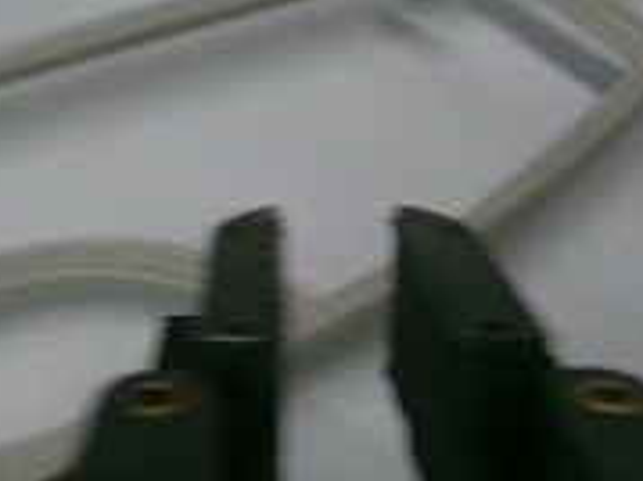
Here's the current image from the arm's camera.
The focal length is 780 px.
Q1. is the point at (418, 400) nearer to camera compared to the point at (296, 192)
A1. Yep

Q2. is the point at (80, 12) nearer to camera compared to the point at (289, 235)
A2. Nope

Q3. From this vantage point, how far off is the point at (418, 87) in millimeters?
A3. 190 millimeters

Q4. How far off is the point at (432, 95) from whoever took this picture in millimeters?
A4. 188 millimeters

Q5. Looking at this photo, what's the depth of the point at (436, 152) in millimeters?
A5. 179 millimeters

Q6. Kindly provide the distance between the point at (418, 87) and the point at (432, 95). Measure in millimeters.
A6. 4 millimeters

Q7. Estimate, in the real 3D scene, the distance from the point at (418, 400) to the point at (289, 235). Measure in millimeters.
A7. 83 millimeters

